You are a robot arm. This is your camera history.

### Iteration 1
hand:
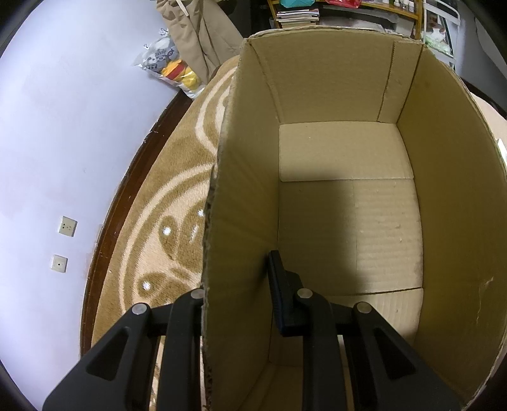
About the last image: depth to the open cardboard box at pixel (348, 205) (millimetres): 146

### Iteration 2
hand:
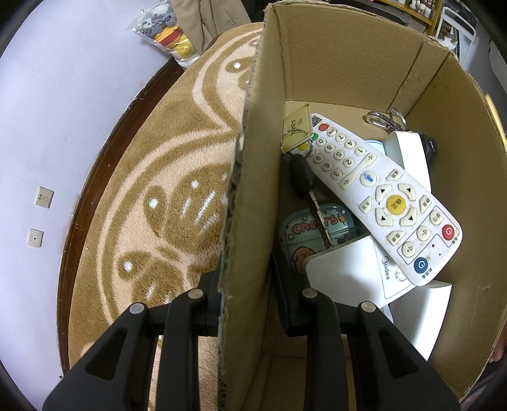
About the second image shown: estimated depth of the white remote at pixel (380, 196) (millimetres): 89
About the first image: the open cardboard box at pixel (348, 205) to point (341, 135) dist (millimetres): 72
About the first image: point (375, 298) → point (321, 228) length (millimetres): 75
